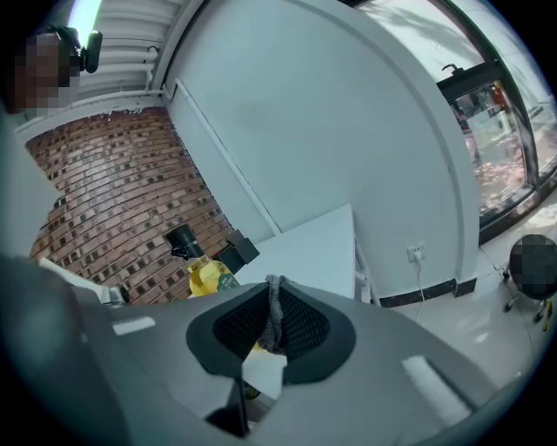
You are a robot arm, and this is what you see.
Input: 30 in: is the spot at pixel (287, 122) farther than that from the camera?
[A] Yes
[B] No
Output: [B] No
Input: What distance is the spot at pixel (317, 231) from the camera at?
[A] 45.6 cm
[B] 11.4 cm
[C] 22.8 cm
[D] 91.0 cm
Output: [A] 45.6 cm
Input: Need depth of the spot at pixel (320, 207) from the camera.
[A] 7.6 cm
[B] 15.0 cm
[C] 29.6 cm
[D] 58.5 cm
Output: [D] 58.5 cm
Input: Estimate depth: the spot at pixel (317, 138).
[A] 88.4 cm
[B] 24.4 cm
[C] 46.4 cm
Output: [C] 46.4 cm
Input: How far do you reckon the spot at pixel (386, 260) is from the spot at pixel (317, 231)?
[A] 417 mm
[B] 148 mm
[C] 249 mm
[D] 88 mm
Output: [A] 417 mm
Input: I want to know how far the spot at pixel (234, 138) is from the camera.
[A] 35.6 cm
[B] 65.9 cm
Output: [B] 65.9 cm
